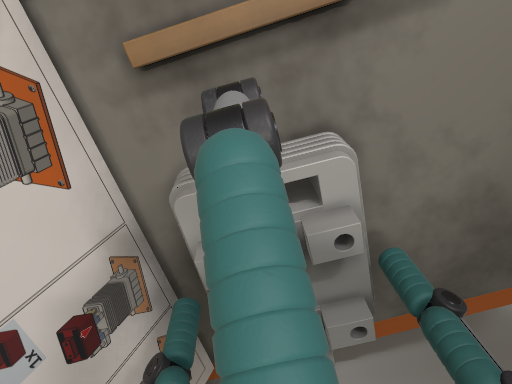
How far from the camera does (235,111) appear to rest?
0.210 ft

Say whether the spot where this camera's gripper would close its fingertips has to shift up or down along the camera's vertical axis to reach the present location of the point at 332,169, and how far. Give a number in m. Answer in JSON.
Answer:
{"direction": "up", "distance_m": 0.033}

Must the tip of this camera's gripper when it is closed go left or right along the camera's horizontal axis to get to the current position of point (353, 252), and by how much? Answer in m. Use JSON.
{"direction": "right", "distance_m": 0.037}

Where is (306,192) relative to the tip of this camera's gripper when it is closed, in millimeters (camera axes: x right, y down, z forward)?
(19, -22, 12)

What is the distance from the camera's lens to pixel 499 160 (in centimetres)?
20.5

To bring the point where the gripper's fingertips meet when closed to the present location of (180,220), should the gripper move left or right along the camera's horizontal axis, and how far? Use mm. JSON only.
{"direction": "left", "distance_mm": 48}

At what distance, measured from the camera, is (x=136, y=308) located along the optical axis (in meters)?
0.201

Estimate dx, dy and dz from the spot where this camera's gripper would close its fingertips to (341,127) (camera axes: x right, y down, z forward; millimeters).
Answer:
(39, -59, 16)

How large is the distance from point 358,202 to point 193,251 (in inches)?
3.52

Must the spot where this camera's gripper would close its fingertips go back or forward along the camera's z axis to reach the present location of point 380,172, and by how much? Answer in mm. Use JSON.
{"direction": "forward", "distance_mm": 29}

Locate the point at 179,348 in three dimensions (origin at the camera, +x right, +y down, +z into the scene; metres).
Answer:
(-0.036, 0.074, 0.160)

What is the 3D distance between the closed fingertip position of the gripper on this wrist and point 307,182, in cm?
4.2

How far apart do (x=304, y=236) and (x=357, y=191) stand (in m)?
0.035

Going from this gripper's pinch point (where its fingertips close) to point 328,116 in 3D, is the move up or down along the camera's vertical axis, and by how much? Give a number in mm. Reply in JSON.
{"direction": "up", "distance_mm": 64}

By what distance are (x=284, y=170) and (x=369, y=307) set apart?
105mm

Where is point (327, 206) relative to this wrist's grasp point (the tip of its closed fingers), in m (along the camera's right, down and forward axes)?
(0.027, -0.015, -0.004)

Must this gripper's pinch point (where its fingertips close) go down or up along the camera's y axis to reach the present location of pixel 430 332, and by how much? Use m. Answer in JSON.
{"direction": "down", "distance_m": 0.036}

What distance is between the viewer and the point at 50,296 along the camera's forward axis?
0.523 feet

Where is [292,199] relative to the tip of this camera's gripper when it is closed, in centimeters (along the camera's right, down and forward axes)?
(1.0, -1.8, 0.9)

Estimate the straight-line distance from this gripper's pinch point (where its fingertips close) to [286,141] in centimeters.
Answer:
5.5
